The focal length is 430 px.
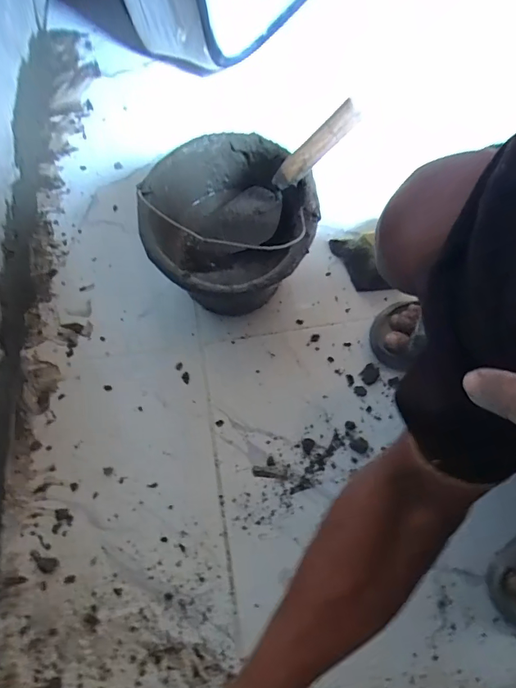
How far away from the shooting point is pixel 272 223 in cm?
58.1

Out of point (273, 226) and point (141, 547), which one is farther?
point (273, 226)

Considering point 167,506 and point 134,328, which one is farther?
point 134,328

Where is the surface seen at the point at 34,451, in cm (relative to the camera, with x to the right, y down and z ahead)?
(-29.3, 14.0, 56.2)

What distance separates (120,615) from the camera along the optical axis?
496mm

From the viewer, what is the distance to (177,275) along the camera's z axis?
1.653 feet

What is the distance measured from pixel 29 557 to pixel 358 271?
0.590m

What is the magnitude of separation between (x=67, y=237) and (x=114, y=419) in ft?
1.044

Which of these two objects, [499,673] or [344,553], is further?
[499,673]

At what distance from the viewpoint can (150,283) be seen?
66.3 cm

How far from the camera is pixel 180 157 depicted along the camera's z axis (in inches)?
22.89

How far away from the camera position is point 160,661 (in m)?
0.482

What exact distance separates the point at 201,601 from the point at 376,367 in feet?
1.238

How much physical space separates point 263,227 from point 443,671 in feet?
1.880

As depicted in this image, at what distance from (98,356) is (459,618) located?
0.570m

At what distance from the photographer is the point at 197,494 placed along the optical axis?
549mm

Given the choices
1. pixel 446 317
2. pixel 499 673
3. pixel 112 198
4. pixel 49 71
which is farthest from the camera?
pixel 49 71

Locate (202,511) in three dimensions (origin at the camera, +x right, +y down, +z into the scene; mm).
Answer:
(-70, 212, 542)

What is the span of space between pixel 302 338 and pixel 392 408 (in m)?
0.161

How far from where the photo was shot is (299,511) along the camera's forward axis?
54.4 cm

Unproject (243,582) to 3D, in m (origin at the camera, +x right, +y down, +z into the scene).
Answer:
(-0.017, 0.285, 0.515)

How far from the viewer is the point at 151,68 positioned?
795mm

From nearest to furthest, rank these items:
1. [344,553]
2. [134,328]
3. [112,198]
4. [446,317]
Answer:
[446,317] < [344,553] < [134,328] < [112,198]
